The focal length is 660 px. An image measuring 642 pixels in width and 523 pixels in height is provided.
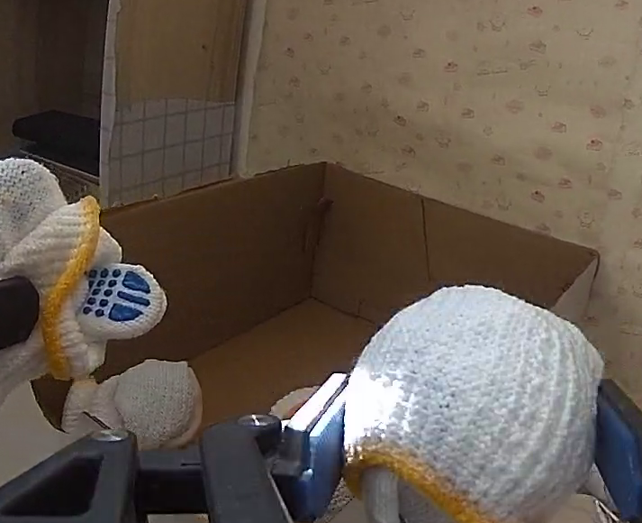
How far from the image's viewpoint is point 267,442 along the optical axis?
0.106 m

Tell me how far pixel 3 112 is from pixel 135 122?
0.203 metres

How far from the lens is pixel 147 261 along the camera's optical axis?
388 millimetres

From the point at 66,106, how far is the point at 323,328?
34.5 centimetres

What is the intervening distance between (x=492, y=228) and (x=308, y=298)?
0.576 ft

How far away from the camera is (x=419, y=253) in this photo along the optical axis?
1.556 ft

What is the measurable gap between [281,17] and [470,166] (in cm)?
18.9

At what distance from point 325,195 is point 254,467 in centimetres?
43.2

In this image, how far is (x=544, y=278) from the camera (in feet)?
1.385

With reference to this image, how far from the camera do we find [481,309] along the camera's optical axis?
123 millimetres

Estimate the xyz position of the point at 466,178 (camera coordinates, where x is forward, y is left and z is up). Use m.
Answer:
(0.443, -0.098, 0.056)

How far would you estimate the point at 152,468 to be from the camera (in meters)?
0.092

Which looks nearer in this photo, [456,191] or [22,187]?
[22,187]

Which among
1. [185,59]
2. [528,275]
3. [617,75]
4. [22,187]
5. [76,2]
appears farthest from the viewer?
[76,2]

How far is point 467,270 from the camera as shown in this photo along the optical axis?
45.4 cm

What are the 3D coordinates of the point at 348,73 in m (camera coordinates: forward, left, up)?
(0.472, -0.017, 0.134)

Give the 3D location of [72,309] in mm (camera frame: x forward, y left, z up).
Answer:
(197, 77, -15)

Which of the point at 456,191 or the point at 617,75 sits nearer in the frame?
the point at 617,75

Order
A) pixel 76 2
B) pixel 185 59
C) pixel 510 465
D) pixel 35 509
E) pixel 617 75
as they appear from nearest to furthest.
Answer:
pixel 35 509 < pixel 510 465 < pixel 617 75 < pixel 185 59 < pixel 76 2

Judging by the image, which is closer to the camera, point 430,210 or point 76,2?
point 430,210

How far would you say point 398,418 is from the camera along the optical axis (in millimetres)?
111

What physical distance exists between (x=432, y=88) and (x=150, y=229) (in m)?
0.205

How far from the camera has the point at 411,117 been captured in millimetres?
451
